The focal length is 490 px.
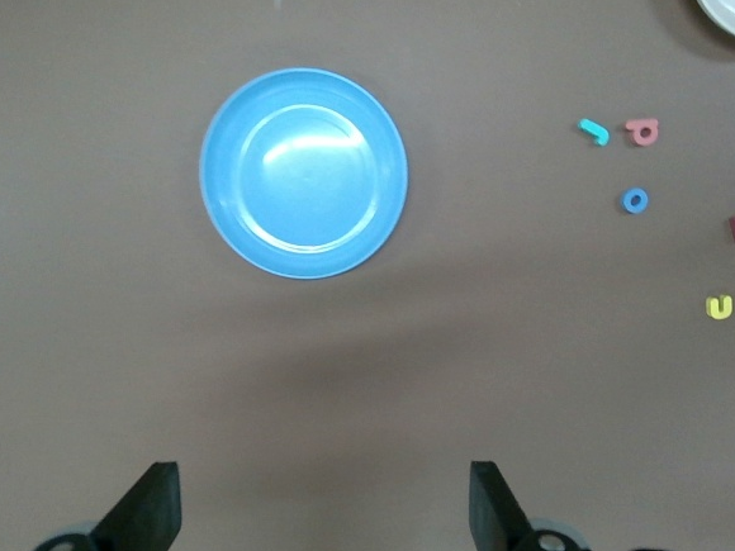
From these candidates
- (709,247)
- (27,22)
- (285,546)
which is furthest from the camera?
(285,546)

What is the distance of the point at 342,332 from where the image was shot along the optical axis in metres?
0.525

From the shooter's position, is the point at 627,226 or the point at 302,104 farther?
the point at 627,226

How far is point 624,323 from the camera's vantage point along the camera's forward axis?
1.758ft

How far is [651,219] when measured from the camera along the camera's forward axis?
0.517 metres

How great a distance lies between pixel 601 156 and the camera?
0.503m

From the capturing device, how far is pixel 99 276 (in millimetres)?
504

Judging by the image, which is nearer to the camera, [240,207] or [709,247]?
[240,207]

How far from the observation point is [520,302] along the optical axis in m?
0.527

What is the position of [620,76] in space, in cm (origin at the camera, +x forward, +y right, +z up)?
(49.1, 25.0, 19.6)

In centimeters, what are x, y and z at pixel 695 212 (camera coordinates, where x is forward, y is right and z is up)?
(51.8, 34.2, 6.6)

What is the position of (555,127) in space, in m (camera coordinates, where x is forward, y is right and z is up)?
(0.497, 0.188, 0.148)

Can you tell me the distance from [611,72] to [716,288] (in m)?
0.257

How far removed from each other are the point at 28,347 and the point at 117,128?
254mm

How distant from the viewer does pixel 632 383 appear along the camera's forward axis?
0.548 meters

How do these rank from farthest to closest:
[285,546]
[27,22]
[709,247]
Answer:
1. [285,546]
2. [709,247]
3. [27,22]

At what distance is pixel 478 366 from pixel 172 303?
33.5 centimetres

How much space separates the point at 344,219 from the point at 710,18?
39.5 cm

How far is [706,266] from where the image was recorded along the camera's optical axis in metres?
0.529

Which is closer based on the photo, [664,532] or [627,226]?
[627,226]

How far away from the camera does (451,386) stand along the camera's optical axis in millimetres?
541

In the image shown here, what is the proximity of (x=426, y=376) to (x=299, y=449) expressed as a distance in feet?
0.539

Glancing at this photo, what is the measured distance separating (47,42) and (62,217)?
166 millimetres
